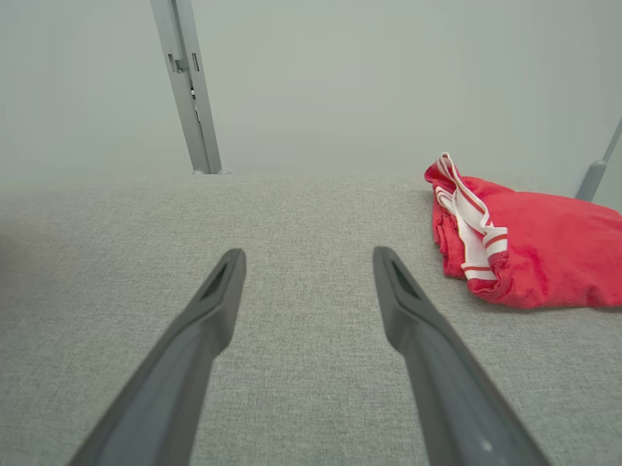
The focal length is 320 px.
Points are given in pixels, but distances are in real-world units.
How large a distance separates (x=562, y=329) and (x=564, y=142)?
75.6cm

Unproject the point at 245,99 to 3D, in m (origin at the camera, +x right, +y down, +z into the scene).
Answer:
(-0.145, -0.299, 0.714)

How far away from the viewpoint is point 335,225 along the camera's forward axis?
0.325 m

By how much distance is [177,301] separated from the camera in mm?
241

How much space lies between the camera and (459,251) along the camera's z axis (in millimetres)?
267

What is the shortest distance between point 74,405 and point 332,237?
229 millimetres

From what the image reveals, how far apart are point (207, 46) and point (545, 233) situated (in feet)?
2.241

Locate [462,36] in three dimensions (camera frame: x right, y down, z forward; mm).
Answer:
(308, -399, 652)

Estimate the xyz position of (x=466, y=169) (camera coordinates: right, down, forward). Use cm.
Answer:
(39.0, -15.7, 81.5)

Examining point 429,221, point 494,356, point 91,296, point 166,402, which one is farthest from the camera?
point 429,221

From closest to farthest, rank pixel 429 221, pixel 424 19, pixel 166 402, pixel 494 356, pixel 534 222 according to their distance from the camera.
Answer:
pixel 166 402, pixel 494 356, pixel 534 222, pixel 429 221, pixel 424 19

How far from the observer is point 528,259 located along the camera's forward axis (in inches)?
10.03

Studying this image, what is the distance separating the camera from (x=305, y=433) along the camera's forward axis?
17.2cm

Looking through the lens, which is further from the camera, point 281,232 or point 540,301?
point 281,232

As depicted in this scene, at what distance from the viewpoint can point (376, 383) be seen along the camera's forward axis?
19.3 cm

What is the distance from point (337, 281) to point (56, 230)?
0.305 meters

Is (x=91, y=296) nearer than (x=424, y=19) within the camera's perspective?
Yes

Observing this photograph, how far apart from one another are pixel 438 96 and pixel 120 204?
0.669m

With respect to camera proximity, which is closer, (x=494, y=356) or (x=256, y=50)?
(x=494, y=356)

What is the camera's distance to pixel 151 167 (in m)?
0.800

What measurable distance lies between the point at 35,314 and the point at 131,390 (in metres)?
0.250

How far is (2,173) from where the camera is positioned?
0.802 meters

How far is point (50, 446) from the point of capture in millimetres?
164
